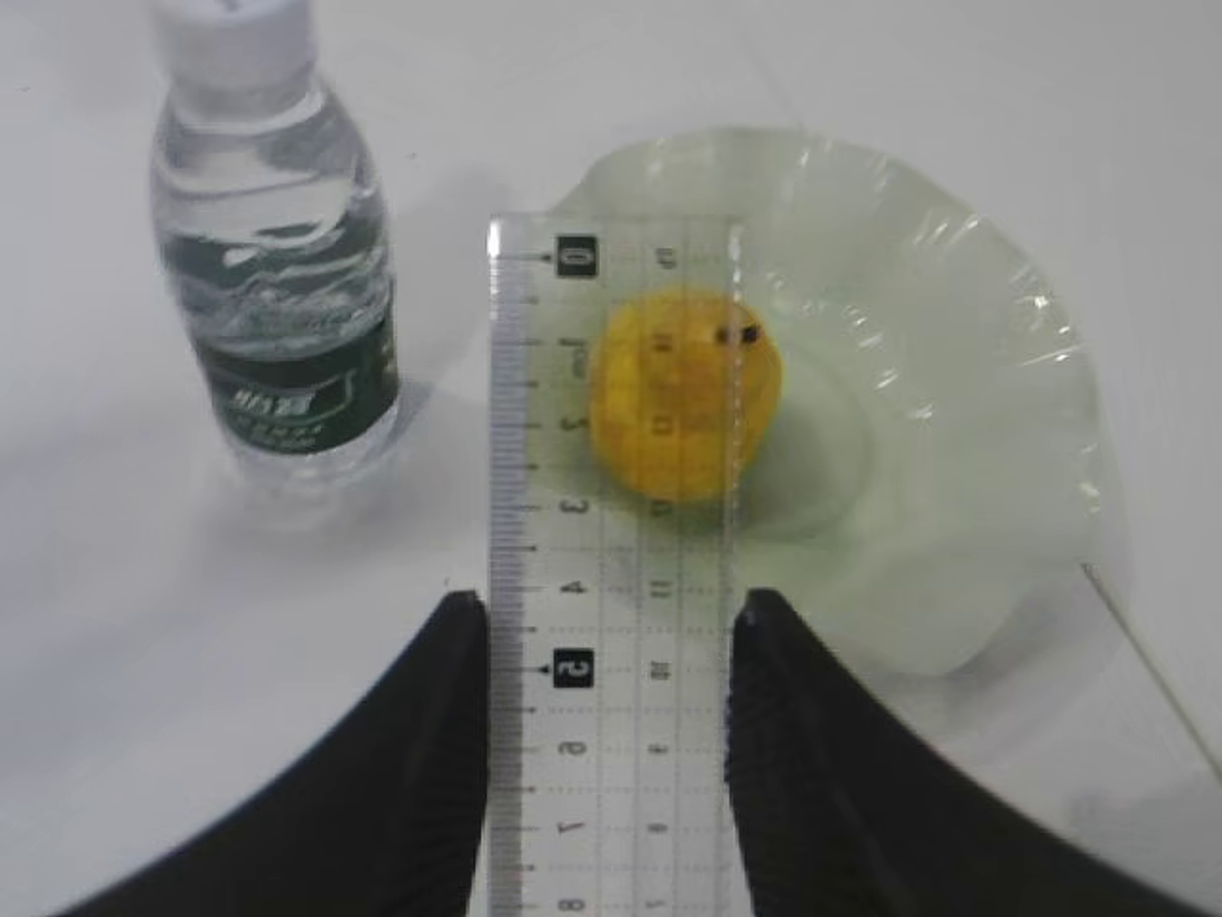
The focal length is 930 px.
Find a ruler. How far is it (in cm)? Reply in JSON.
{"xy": [613, 602], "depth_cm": 12.4}
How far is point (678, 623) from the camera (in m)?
0.125
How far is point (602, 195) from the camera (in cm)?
35.8
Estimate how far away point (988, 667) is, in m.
0.336
